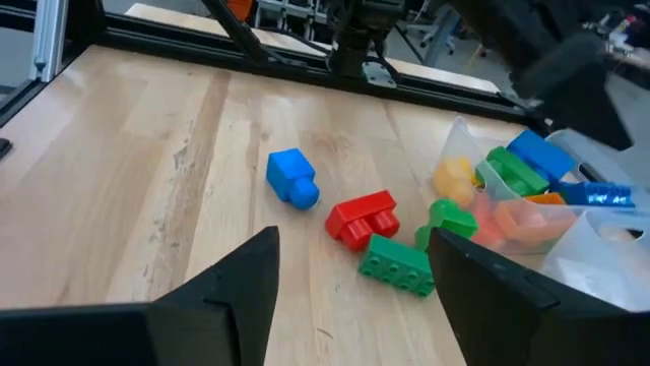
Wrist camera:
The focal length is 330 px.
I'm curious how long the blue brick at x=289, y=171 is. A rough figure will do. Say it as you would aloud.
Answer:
six centimetres
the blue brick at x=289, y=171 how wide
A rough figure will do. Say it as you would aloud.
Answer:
four centimetres
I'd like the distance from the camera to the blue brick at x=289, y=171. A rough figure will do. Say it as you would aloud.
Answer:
thirty centimetres
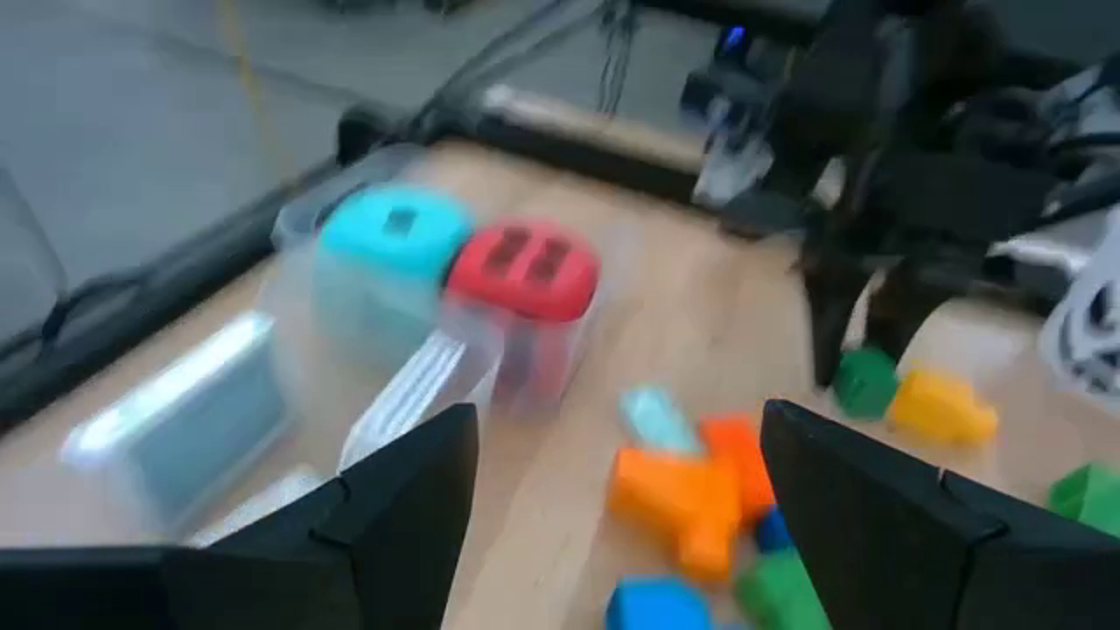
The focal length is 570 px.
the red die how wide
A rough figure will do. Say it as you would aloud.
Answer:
eight centimetres
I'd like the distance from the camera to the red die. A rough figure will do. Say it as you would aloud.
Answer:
thirty-two centimetres
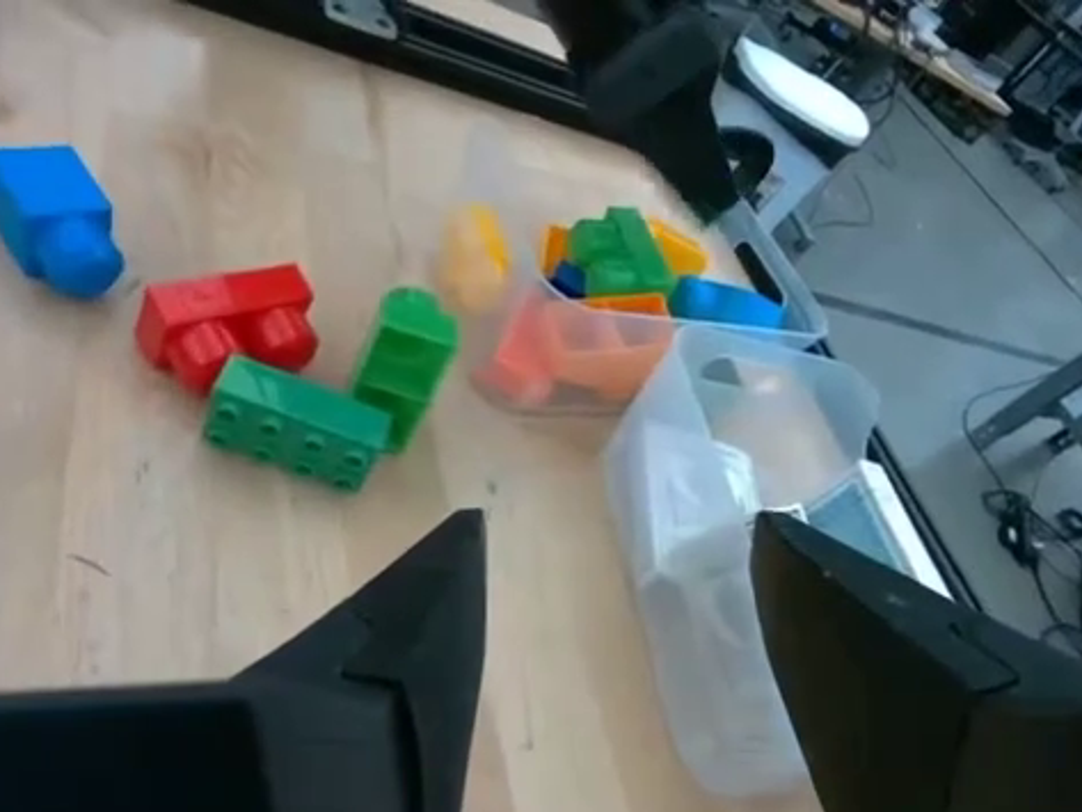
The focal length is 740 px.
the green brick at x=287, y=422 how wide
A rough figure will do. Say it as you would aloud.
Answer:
three centimetres
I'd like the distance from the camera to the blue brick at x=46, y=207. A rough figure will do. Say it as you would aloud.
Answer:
twenty-seven centimetres
